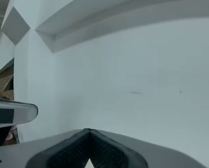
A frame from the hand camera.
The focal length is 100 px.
I want to know how far the white wall seen at (181, 60) is from the camera.
About 33.9 cm from the camera.
I want to know how far the surface at (158, 84) is from the camera.
About 38.3 cm from the camera.
I want to know how far the surface at (131, 107) is from the camera.
About 43.7 cm from the camera.
I want to know how far the surface at (77, 34) is from the camera.
About 57.6 cm from the camera.
